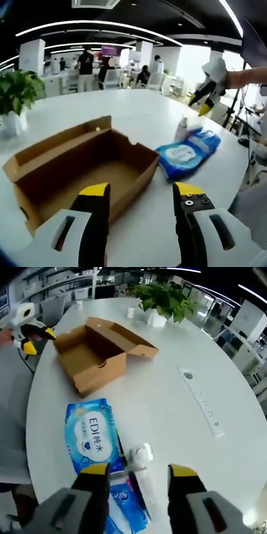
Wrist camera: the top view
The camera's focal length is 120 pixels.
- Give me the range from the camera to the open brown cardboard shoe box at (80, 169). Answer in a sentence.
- The estimated depth of the open brown cardboard shoe box at (80, 169) from the camera is 273 millimetres.
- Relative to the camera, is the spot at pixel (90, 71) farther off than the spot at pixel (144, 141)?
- Yes.
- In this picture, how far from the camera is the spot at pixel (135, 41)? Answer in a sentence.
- The photo places the spot at pixel (135, 41) at a depth of 5471 millimetres.
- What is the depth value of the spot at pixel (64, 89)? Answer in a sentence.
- The photo places the spot at pixel (64, 89) at a depth of 2701 millimetres.
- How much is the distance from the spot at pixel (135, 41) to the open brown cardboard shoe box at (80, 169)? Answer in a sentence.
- The distance of the spot at pixel (135, 41) from the open brown cardboard shoe box at (80, 169) is about 7629 millimetres.
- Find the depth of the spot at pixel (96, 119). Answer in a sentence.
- From the lens, the spot at pixel (96, 119) is about 364 millimetres away.
